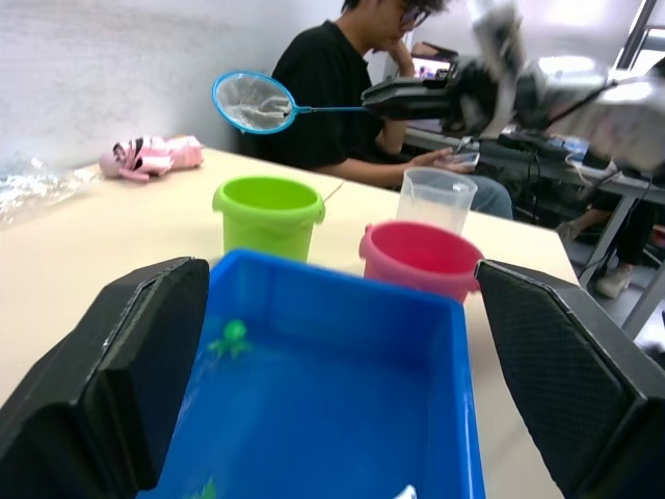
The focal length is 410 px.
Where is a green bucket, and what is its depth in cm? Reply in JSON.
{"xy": [253, 215], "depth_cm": 37.4}
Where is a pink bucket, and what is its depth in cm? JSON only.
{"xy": [421, 243], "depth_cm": 39.5}
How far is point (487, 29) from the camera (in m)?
0.301
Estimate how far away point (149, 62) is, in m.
0.766
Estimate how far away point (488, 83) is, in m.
0.338
